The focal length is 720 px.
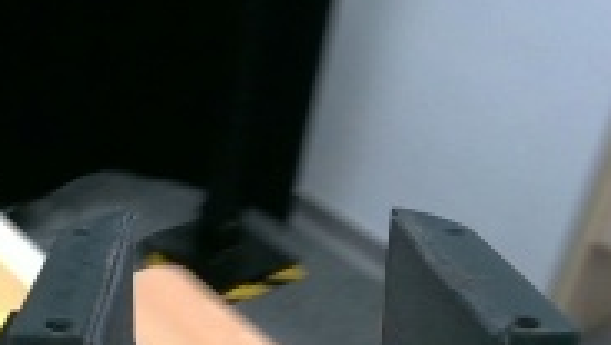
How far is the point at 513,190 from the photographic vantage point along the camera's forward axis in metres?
1.580

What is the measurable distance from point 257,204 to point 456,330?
67.75 inches

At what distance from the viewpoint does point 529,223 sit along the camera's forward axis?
5.142 feet

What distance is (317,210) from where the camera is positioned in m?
1.983

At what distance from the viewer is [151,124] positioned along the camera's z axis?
1706 millimetres

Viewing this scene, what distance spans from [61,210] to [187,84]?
1.437ft

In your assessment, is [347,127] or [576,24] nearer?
[576,24]

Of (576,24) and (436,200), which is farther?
(436,200)

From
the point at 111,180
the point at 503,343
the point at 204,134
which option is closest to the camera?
the point at 503,343

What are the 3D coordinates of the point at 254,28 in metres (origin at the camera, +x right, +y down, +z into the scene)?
(-0.114, -0.303, 1.545)

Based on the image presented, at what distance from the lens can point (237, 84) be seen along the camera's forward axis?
158.2 cm

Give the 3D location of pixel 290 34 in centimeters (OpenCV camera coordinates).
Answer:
(-3.8, -29.0, 156.2)

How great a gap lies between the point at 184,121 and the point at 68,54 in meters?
0.351

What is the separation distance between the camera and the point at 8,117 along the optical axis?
143.3cm

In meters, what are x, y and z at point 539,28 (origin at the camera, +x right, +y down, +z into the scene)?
(0.435, -0.271, 1.468)

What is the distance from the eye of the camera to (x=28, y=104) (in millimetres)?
1456

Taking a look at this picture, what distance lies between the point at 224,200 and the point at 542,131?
2.257ft

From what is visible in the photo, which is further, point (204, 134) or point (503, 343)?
point (204, 134)

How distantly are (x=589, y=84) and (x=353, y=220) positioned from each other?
0.691 metres

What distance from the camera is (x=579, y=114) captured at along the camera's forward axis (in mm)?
1450

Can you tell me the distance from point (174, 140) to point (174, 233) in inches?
9.09

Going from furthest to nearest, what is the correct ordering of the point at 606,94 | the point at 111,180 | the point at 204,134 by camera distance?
the point at 111,180
the point at 204,134
the point at 606,94

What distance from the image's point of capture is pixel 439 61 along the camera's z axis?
1638 millimetres
